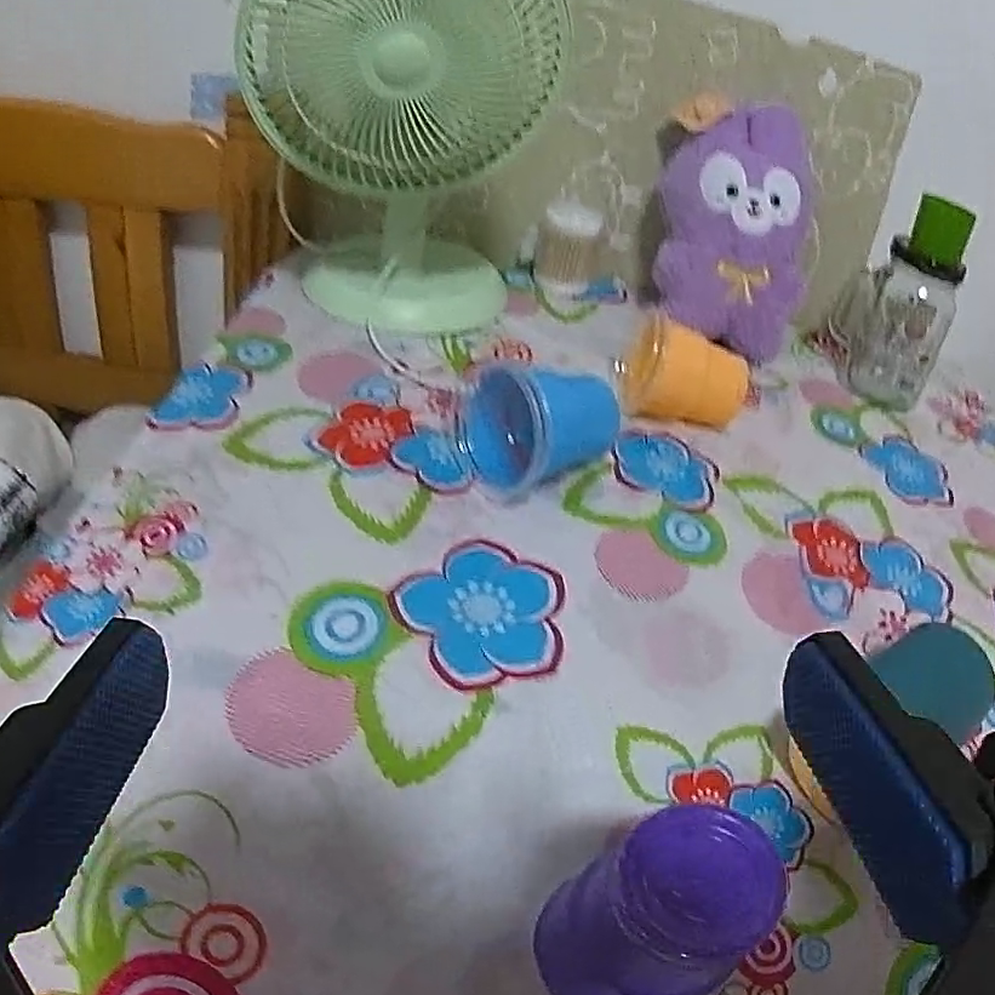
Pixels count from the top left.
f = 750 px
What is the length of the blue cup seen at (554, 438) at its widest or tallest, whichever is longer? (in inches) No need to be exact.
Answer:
4 inches
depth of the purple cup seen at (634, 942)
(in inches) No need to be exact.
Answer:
6 inches
